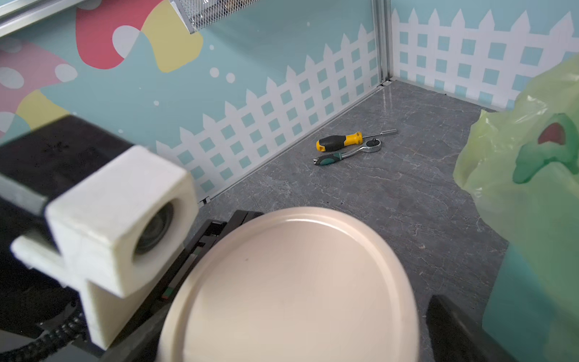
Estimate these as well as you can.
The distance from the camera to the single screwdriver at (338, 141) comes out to 22 in.
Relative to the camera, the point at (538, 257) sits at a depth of 5 in.
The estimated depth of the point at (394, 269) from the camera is 3 in.
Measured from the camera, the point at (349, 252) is 3 in away.
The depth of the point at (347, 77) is 29 in.
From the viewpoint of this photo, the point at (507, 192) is 5 in away.
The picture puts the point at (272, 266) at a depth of 4 in.
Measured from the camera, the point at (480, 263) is 13 in away.
